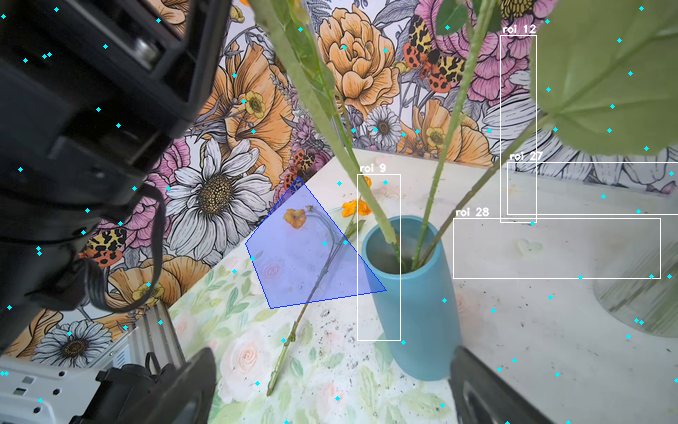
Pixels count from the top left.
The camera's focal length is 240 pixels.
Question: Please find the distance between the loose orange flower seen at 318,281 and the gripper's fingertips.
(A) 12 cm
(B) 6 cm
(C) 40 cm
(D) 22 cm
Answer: (C)

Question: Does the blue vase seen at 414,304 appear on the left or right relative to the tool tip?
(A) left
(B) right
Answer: (B)

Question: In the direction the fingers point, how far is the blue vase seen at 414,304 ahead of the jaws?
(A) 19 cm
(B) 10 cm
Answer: (B)

